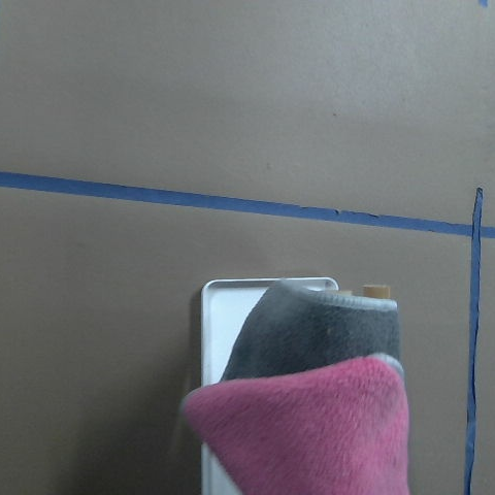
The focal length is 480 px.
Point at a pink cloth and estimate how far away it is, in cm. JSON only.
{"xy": [309, 411], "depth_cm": 21.2}
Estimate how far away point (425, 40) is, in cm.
41.4
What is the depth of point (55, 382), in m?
0.319
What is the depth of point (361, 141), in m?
0.392
